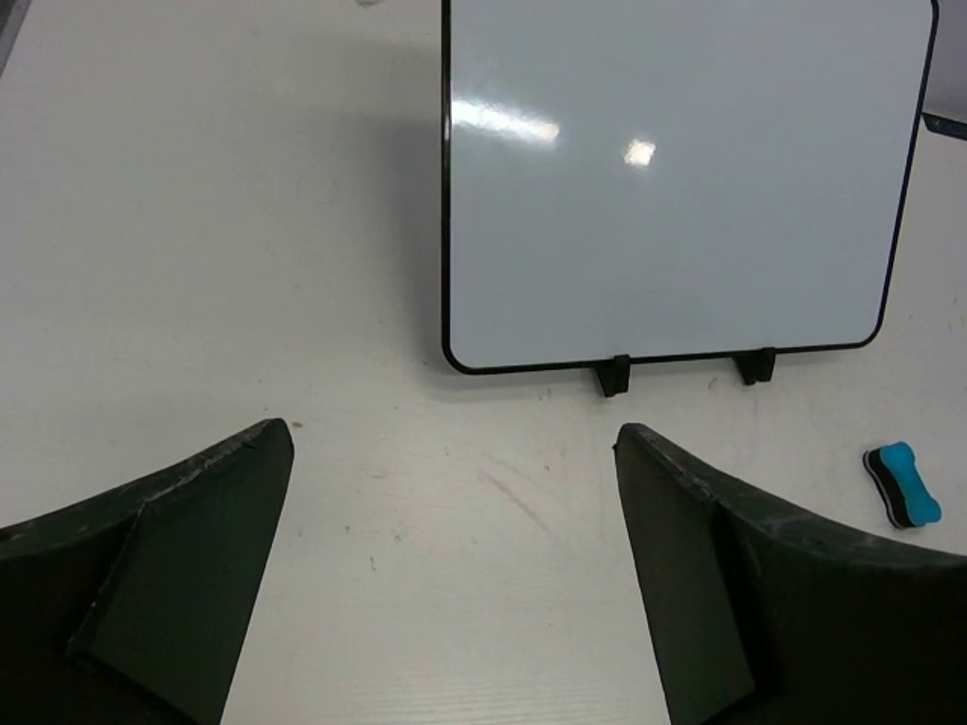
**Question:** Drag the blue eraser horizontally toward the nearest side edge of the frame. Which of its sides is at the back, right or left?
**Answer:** left

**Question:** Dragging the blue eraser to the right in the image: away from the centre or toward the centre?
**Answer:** away from the centre

